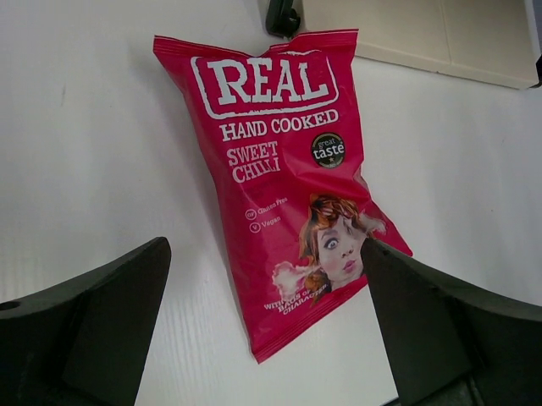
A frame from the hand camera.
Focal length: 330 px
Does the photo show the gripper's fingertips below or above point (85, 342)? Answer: Above
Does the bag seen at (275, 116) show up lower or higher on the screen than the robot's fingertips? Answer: Higher
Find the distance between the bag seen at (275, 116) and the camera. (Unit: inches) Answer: Roughly 11 inches
